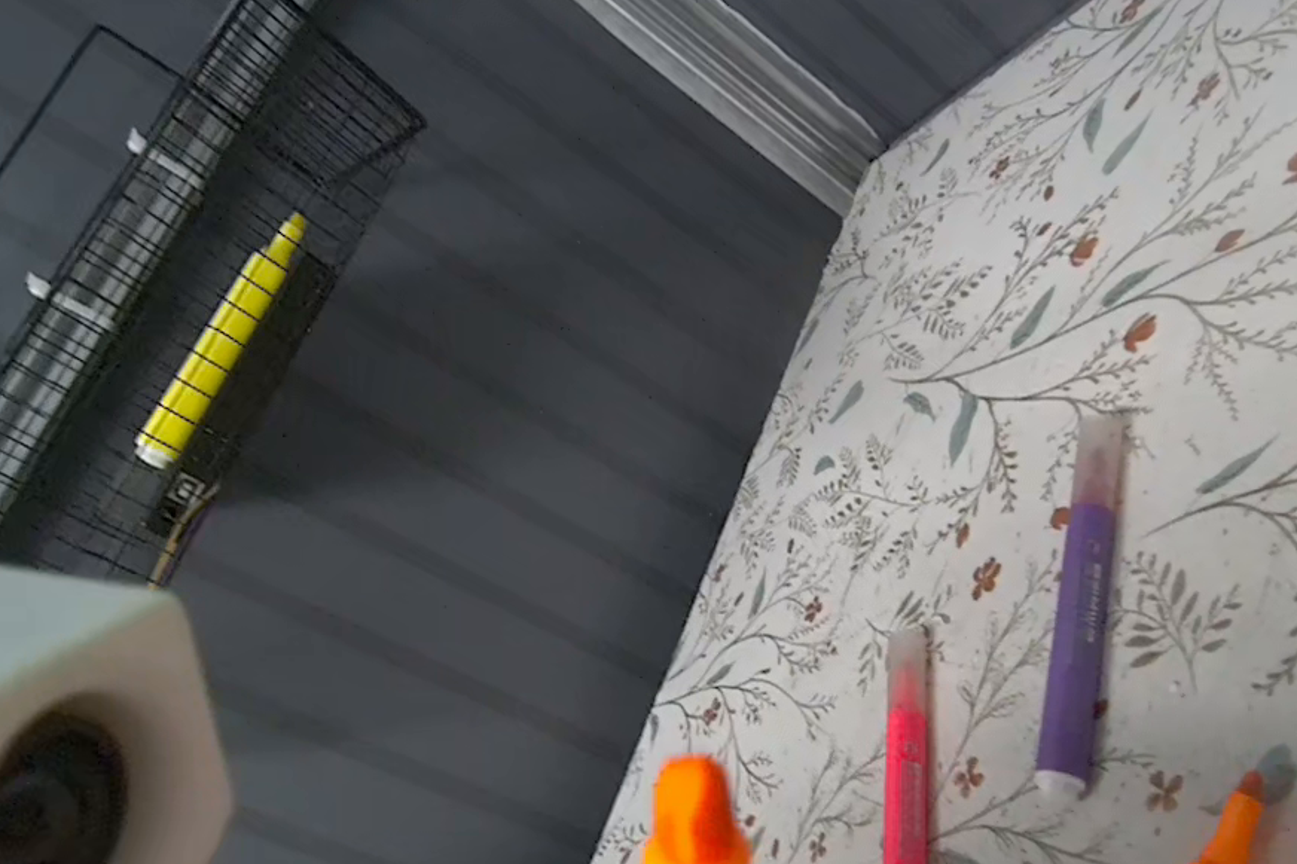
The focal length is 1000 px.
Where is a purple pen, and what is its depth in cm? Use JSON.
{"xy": [1098, 440], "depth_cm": 36.0}
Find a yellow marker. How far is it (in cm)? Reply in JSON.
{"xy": [167, 433], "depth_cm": 42.9}
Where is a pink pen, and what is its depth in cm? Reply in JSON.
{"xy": [909, 768], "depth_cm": 36.7}
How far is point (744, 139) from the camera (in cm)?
75.0
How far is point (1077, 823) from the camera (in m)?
0.30
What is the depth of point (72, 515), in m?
0.53
